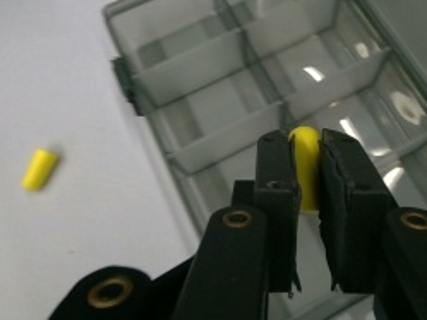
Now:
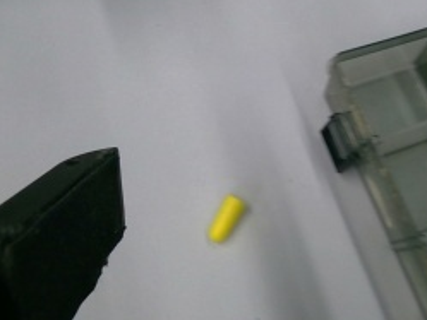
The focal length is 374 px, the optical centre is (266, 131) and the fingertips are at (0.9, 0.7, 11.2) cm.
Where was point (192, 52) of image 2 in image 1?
[17, 28]
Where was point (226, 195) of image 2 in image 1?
[35, 149]
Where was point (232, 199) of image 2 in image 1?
[40, 152]
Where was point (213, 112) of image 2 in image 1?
[33, 80]
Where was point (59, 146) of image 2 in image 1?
out of view
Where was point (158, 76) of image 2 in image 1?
out of view
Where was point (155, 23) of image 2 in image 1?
out of view
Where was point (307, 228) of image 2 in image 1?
[115, 168]
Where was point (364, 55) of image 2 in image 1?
[135, 7]
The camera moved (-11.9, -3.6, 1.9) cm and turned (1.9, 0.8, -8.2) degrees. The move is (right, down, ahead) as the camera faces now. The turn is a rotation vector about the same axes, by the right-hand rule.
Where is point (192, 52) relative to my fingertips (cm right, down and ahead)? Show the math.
Same point in image 1: (17, 28)
Lens distortion: small
Corrected for the turn = (17, 28) rotated by (-1.9, -0.8, 8.2) degrees = (28, 6)
Shift in x = 28 - 192 = -164 px
Pixels from centre = 28 - 266 = -238 px
Depth = (focal length × move right - pixels from centre × move ahead) / shift = (374 × (-11.9) - (-238) × 1.9) / (-164) = (-4450.6 - (-452.2)) / (-164) = -3998.4 / (-164) = 24.4 cm
Right of the camera = (x - centre x) × depth / focal length = (192 - 266) × 24.4 / 374 = -4.8 cm
Down from the camera = (y - centre y) × depth / focal length = (52 - 131) × 24.4 / 374 = -5.2 cm
Offset = (right, down, depth) - fingertips = (-4.8, -5.2, 24.4) - (0.9, 0.7, 11.2) = (-5.7, -5.9, 13.2) cm
Between the fingers? no
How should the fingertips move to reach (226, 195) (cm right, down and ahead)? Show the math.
Same point in image 1: (35, 149)
Lens distortion: small
Corrected for the turn = (35, 149) rotated by (-1.9, -0.8, 8.2) degrees = (26, 128)
Shift in x = 26 - 226 = -200 px
Pixels from centre = 26 - 266 = -240 px
Depth = (focal length × move right - pixels from centre × move ahead) / shift = (374 × (-11.9) - (-240) × 1.9) / (-200) = (-4450.6 - (-456)) / (-200) = -3994.6 / (-200) = 20.0 cm
Right of the camera = (x - centre x) × depth / focal length = (226 - 266) × 20.0 / 374 = -2.1 cm
Down from the camera = (y - centre y) × depth / focal length = (195 - 131) × 20.0 / 374 = 3.4 cm
Offset = (right, down, depth) - fingertips = (-2.1, 3.4, 20.0) - (0.9, 0.7, 11.2) = (-3.0, 2.7, 8.8) cm
Between the fingers? no
